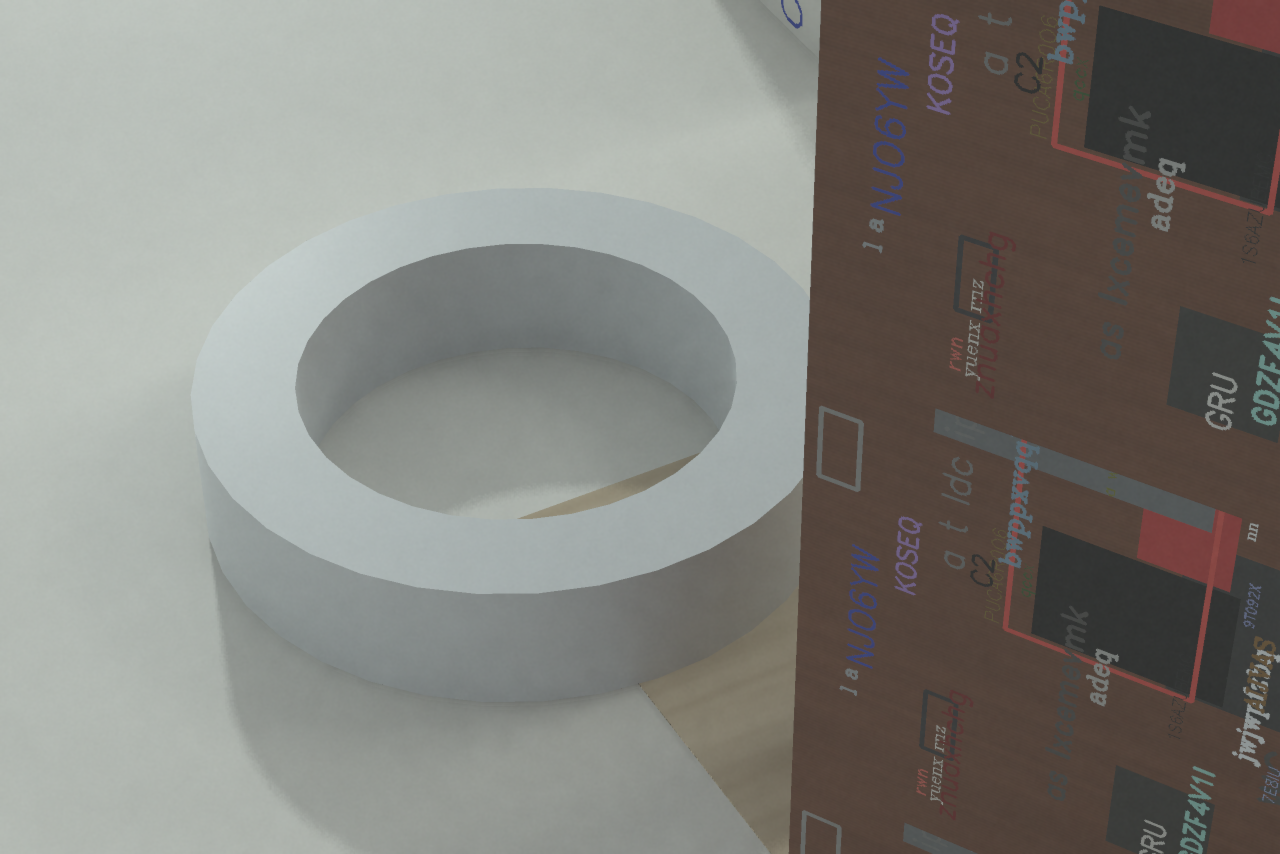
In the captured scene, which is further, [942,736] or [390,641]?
[390,641]

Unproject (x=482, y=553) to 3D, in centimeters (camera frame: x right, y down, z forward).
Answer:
(-2.5, 2.0, 46.7)

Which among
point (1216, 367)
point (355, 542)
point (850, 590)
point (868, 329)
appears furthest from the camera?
point (355, 542)

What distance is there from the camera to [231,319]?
1.688ft

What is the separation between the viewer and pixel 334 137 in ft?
1.98

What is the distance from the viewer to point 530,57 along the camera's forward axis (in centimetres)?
62.5

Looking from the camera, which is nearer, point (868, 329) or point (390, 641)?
point (868, 329)

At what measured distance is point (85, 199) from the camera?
0.58m

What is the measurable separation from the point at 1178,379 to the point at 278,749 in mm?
180

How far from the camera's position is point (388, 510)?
1.558 ft

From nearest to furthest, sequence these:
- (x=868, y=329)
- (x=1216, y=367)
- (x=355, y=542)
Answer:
1. (x=1216, y=367)
2. (x=868, y=329)
3. (x=355, y=542)

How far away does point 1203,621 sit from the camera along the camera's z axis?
36.8 centimetres

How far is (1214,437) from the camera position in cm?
35.0

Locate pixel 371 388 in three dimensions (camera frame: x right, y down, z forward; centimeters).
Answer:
(-4.9, -0.7, 53.7)

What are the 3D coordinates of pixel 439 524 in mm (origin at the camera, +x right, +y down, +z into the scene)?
(-32, 16, 472)

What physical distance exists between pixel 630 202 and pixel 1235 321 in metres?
0.22

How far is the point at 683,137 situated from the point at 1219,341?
270 mm

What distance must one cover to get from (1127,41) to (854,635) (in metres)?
0.11

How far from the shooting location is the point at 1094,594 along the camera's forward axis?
0.38 m

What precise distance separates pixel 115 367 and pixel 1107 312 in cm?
24.8

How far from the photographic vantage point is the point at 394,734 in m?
0.47
